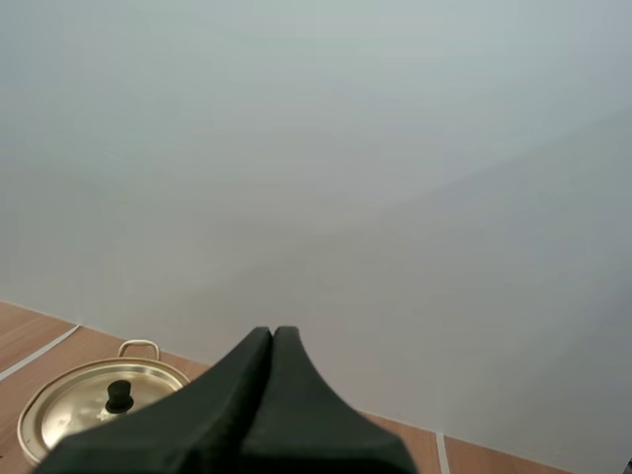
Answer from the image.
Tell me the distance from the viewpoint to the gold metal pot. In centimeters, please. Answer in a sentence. I'd say 40.4 centimetres.
